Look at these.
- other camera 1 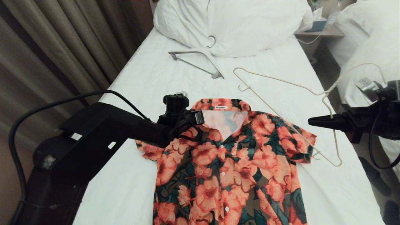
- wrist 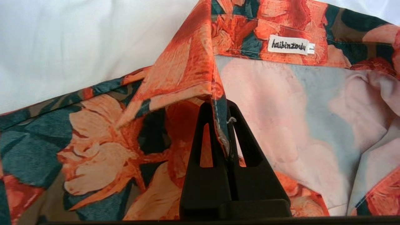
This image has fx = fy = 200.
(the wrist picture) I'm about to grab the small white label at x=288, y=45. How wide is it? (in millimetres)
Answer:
14
